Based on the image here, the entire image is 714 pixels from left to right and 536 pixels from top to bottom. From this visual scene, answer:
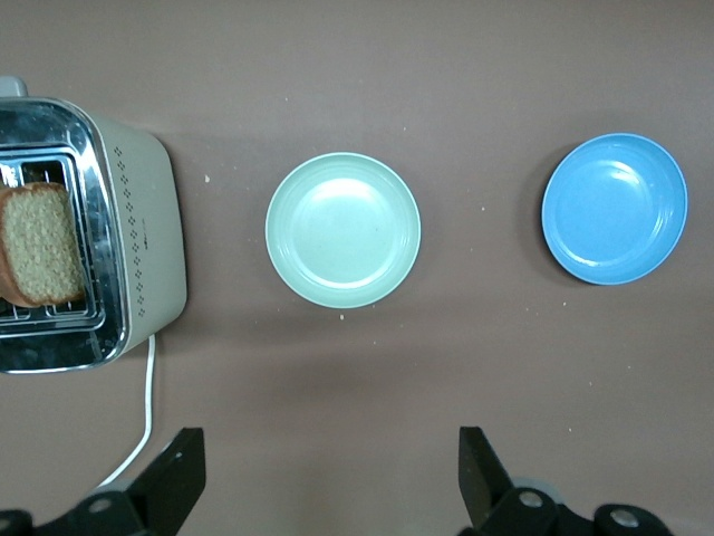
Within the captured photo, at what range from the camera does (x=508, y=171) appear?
57.5 cm

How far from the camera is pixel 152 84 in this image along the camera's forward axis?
0.539 meters

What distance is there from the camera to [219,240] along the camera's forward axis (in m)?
0.572

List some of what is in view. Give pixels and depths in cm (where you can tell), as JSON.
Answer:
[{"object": "mint plate", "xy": [343, 230], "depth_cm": 57.2}, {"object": "white cord", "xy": [148, 417]}, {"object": "blue plate", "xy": [615, 209], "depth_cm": 58.1}]

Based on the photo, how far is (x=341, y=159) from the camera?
0.546m

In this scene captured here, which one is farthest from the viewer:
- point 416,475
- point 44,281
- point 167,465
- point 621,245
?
point 416,475

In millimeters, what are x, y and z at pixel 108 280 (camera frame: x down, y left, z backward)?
(8, 233, -396)

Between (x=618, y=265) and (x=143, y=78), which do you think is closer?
(x=143, y=78)

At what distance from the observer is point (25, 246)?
0.356 meters

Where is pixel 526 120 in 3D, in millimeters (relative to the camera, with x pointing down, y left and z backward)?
(-201, -217, -566)

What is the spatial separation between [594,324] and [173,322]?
0.588 m

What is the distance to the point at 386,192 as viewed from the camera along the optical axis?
561 mm

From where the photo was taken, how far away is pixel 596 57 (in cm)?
55.9

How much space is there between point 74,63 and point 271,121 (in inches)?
9.88

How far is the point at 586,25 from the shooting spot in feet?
1.812

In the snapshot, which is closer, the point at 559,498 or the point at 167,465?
the point at 167,465

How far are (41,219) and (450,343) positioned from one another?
48.9cm

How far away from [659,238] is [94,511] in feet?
2.222
